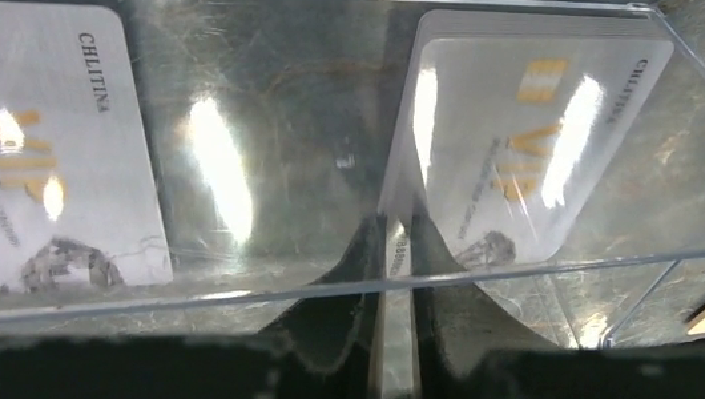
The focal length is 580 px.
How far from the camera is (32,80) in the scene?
113 mm

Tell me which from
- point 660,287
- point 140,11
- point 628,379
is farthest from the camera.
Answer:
point 660,287

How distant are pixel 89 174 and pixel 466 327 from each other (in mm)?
94

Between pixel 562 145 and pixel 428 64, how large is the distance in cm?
4.5

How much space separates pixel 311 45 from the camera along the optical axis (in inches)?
4.56

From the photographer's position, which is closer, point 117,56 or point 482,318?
point 482,318

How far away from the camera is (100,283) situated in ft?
0.541

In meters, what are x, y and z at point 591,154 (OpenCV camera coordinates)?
(0.062, -0.012, 0.145)

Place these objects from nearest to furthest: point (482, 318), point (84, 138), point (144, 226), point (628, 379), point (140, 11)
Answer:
point (628, 379) < point (482, 318) < point (140, 11) < point (84, 138) < point (144, 226)

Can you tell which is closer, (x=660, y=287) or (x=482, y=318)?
(x=482, y=318)

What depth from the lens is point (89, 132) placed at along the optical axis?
0.124m

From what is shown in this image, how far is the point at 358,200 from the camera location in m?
0.156

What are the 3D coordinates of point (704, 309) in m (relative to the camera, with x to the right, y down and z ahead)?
(0.161, 0.051, 0.252)

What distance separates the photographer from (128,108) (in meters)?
0.122

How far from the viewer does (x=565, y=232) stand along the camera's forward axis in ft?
0.552

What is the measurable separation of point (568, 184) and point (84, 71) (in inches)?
4.65

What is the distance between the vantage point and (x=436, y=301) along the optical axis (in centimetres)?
9.2

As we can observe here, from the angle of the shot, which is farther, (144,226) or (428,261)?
(144,226)

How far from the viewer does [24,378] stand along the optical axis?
0.035 meters

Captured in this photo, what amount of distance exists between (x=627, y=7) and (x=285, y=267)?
0.116 metres

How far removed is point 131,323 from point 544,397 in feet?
0.586

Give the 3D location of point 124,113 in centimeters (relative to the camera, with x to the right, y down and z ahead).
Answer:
(-4.6, -1.8, 12.2)

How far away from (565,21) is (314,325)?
81 millimetres
